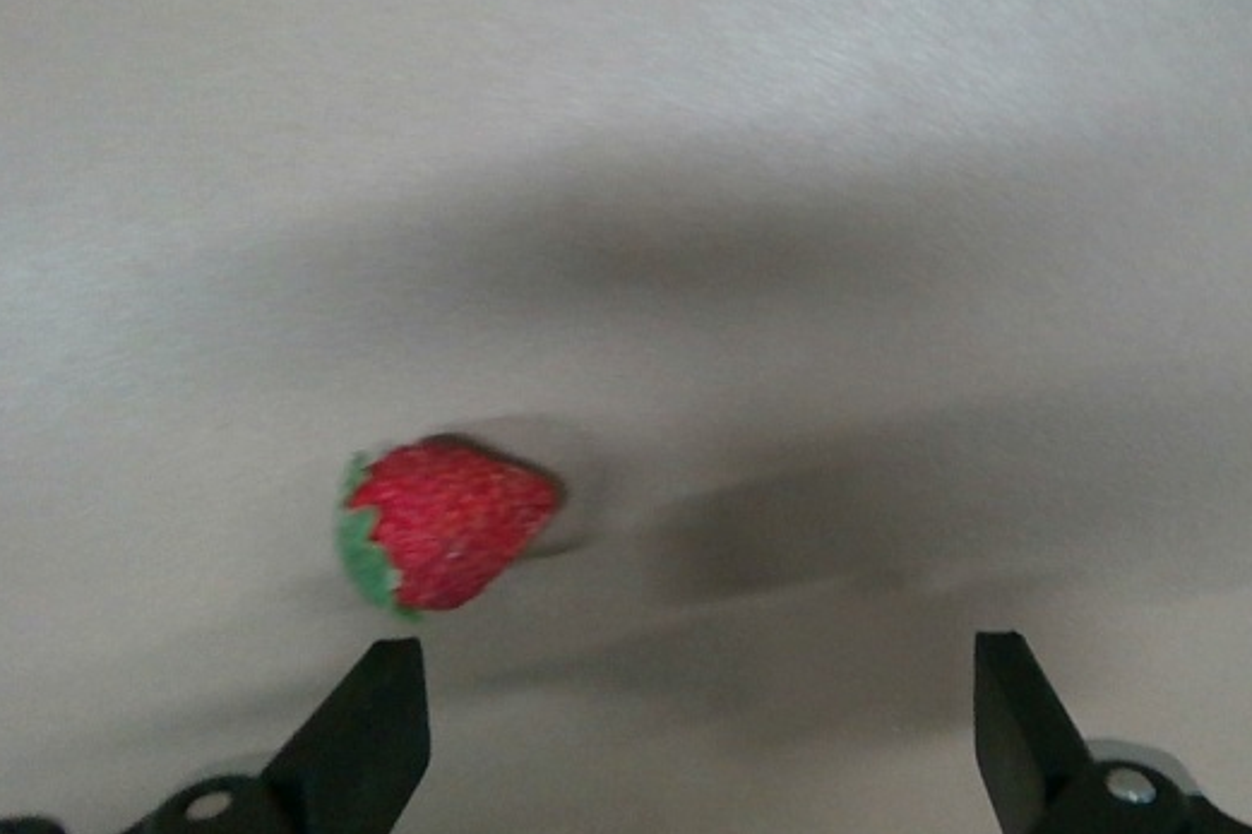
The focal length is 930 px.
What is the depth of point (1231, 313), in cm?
17.1
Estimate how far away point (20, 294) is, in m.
0.176
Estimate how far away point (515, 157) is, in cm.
16.9
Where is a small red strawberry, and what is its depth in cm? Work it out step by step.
Location: (438, 513)
Edge pixels: (400, 611), (472, 443)
Span in pixels = √((472 - 400)² + (611 - 443)²) = 183 px
Physical span ≈ 3.2 cm
Distance from the camera = focal length × physical span / span in pixels = 930 × 3.2 / 183 = 16.3 cm
